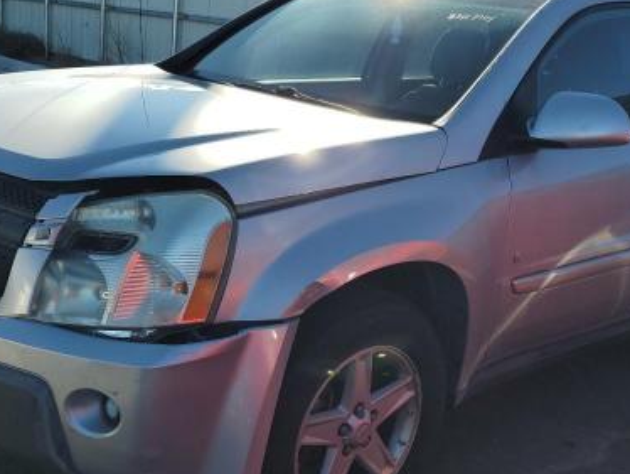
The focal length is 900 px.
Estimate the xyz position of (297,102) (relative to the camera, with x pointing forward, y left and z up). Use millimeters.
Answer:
(3112, 60, 462)

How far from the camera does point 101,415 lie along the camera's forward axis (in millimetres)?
2223

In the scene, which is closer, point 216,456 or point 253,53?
point 216,456

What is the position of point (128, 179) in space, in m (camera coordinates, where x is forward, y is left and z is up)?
(2.27, 0.46, 0.14)

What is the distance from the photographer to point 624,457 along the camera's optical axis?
11.7ft

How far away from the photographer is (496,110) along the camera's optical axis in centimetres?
295

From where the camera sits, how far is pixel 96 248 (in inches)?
88.6

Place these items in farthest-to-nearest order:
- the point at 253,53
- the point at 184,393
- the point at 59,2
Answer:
the point at 59,2 → the point at 253,53 → the point at 184,393

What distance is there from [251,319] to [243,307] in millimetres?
38

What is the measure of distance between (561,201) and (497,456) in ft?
3.39

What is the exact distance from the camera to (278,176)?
234cm

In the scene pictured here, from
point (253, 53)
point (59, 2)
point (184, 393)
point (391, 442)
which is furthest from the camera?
point (59, 2)

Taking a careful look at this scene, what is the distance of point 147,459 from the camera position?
220 centimetres

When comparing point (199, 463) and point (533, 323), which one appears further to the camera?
point (533, 323)

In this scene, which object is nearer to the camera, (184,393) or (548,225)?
(184,393)

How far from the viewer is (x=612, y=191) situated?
3.37m

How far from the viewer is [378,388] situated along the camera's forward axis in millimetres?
2774

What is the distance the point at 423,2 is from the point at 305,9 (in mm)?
618

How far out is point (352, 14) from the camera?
12.4ft

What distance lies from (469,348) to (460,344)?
0.12 feet

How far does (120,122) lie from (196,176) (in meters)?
0.49

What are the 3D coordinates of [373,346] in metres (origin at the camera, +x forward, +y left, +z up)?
(2.59, -0.17, -0.32)

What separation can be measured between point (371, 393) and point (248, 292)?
25.9 inches
